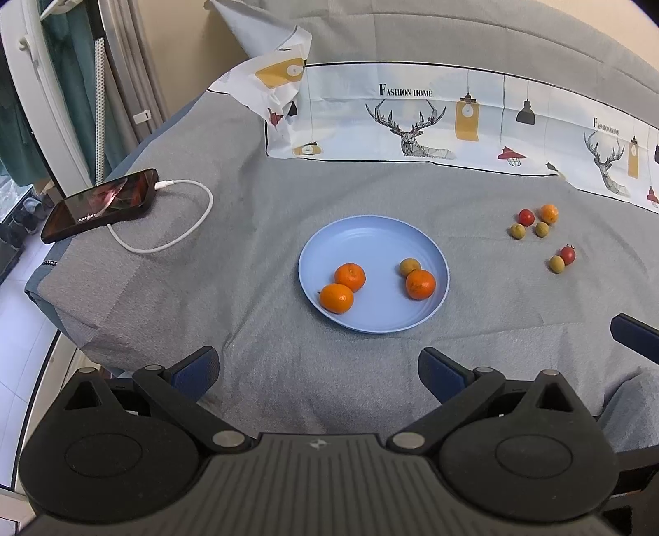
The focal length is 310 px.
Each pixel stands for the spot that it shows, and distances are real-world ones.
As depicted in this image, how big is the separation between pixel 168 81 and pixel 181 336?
3.133ft

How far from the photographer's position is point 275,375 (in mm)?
327

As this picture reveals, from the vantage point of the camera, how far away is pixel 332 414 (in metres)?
0.298

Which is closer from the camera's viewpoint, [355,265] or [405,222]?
[355,265]

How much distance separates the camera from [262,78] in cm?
54.6

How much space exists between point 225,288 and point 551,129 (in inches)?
32.88

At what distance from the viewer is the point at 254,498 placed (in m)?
0.043

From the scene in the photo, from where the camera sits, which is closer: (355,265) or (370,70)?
(355,265)

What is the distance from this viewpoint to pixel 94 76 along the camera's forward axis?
0.461 metres

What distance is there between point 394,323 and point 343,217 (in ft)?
0.641

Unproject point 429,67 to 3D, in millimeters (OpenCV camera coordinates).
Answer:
(246, -473, 548)

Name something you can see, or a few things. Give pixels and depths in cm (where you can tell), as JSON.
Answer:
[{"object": "small yellowish fruit", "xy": [410, 267], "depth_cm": 38.8}, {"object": "small mandarin", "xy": [549, 214], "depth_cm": 44.7}, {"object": "printed cloth", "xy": [412, 120], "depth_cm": 64.3}, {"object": "red cherry tomato", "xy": [526, 216], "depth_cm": 45.1}, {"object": "white cable", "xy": [181, 235]}, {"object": "grey cover", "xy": [255, 256], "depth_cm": 44.0}]

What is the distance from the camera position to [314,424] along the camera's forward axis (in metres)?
0.295

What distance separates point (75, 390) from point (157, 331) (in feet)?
0.677

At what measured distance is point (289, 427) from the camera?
29.3cm

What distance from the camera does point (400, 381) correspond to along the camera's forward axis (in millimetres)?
313

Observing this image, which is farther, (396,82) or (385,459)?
(396,82)

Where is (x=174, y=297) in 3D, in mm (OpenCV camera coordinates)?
(-151, 23, 292)
